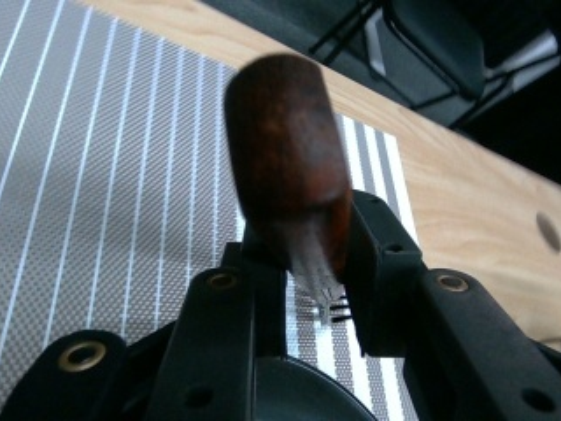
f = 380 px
Operator: Estimate how far from the lens the spot at (539,265) is.
Robot: 380 mm
Operator: The spot at (197,288) vs the spot at (523,246): is the first one nearer the camera? Return a boolean.
Robot: true
Operator: Find the distance between the spot at (539,265) and the spot at (197,288).
Robot: 415 mm
Operator: how about the spot at (71,306), is it farther than 80 mm from the camera
Return a boolean.
Robot: true
